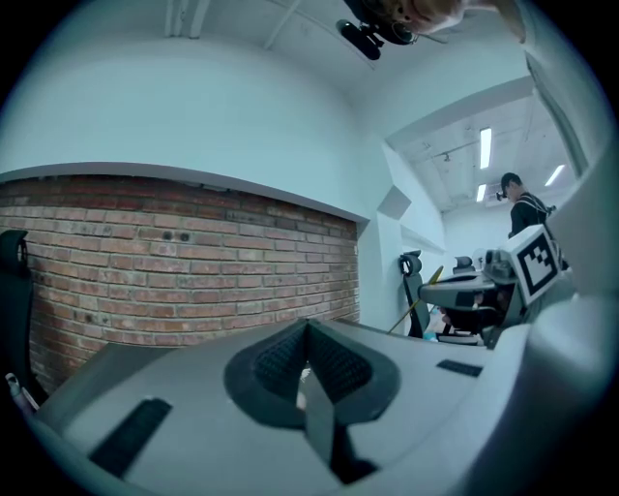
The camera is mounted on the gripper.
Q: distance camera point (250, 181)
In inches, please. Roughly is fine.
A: From the lens, point (250, 181) is about 21 in away.
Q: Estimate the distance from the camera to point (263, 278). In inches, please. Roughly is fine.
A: Along the camera's viewing axis, point (263, 278) is 25 in out.
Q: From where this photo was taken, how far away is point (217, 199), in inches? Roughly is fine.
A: The range from the camera to point (217, 199) is 22 in.
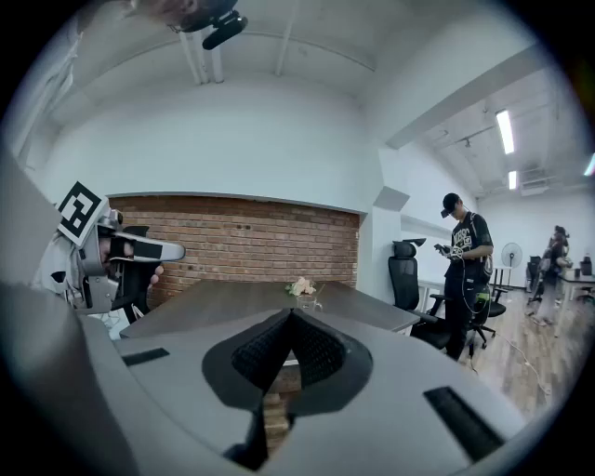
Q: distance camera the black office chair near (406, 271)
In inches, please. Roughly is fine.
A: From the lens, the black office chair near (406, 271) is about 42 in away.
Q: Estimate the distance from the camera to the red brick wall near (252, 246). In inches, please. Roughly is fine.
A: Along the camera's viewing axis, the red brick wall near (252, 246) is 43 in out.
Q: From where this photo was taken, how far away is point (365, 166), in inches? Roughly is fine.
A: The range from the camera to point (365, 166) is 47 in.
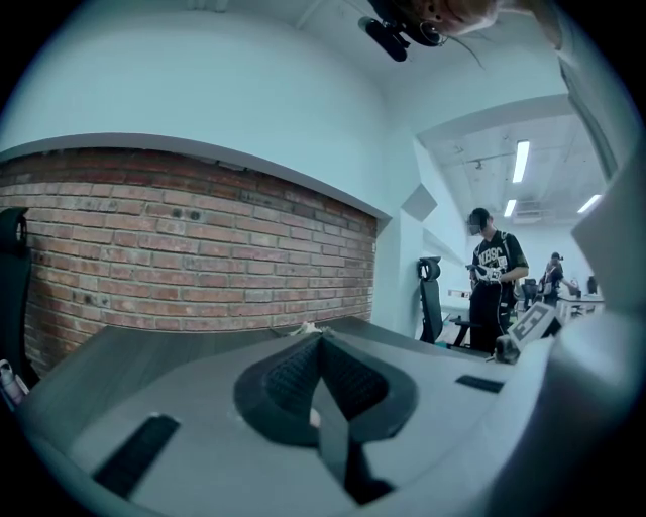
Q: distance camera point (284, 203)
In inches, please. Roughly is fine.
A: From the lens, point (284, 203) is about 26 in away.
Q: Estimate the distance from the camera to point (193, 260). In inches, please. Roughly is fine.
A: Along the camera's viewing axis, point (193, 260) is 18 in out.
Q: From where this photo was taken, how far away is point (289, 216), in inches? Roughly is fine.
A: The range from the camera to point (289, 216) is 27 in.
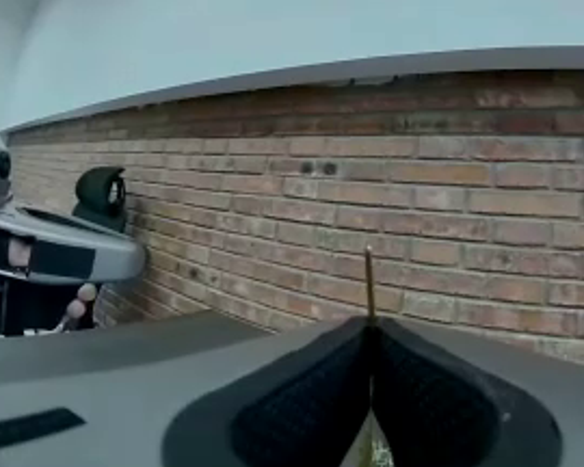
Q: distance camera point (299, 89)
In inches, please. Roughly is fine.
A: From the lens, point (299, 89) is about 34 in away.
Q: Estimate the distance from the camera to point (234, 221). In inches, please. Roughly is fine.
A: Along the camera's viewing axis, point (234, 221) is 39 in out.
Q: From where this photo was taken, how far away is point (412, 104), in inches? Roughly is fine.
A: The range from the camera to point (412, 104) is 26 in.
